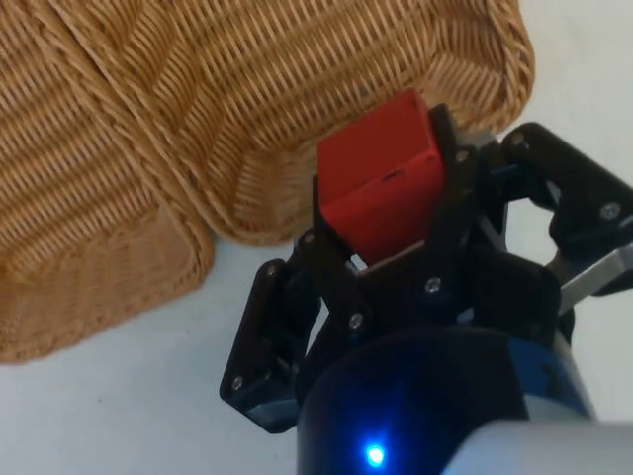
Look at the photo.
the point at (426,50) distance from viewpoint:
0.353 m
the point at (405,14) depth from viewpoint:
0.341 m
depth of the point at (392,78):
0.360 m
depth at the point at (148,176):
0.340 m
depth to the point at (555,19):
0.344 m
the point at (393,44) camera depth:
0.349 m
